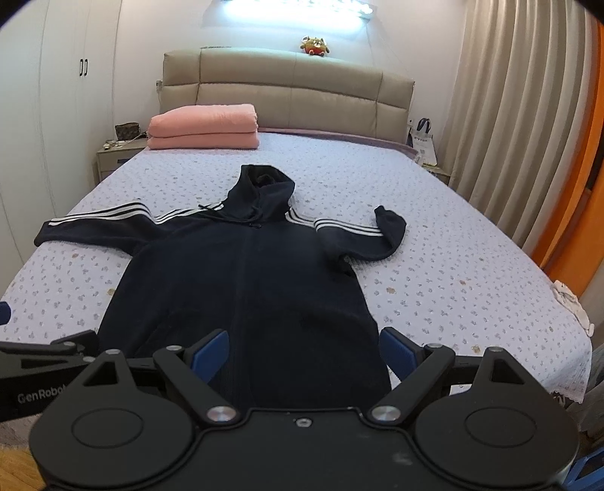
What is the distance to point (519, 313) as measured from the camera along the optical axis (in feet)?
1.818

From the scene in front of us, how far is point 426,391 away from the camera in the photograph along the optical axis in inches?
2.55

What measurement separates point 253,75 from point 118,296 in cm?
178.1

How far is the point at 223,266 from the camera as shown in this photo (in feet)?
1.796

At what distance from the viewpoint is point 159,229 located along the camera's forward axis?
608 mm

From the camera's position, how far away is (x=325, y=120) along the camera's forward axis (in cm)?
181.4

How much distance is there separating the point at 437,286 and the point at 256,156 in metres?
0.998

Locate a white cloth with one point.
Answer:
(569,302)

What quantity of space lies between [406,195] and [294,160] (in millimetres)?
535

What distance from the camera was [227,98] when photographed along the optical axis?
1.610m

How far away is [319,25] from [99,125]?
182.3cm

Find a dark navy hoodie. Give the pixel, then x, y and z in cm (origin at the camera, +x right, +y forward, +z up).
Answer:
[248,286], at (-10.6, 51.2, -3.8)

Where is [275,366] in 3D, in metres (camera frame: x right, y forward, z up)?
(-0.044, 0.381, -0.142)

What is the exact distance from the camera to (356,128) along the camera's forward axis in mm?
1890

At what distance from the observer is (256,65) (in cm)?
153.7

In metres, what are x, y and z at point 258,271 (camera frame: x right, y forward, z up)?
(-0.096, 0.553, -0.011)

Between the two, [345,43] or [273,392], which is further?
[345,43]

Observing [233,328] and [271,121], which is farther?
[271,121]

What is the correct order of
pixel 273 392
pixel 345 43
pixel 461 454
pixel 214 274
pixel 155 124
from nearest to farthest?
pixel 461 454 < pixel 273 392 < pixel 214 274 < pixel 155 124 < pixel 345 43
